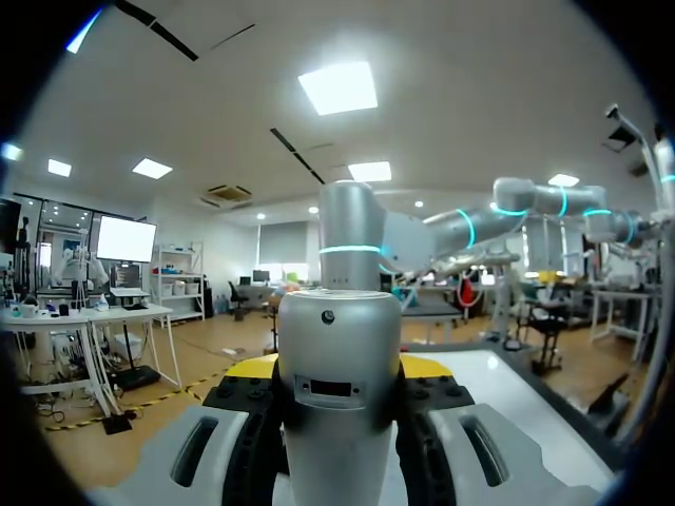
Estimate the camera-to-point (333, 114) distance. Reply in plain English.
Roughly 195 centimetres from the viewpoint.
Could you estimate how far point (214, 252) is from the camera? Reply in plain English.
About 473 centimetres from the camera.
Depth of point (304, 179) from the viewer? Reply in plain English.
It's about 357 centimetres away.
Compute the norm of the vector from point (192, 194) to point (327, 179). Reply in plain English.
I'd say 273 centimetres.
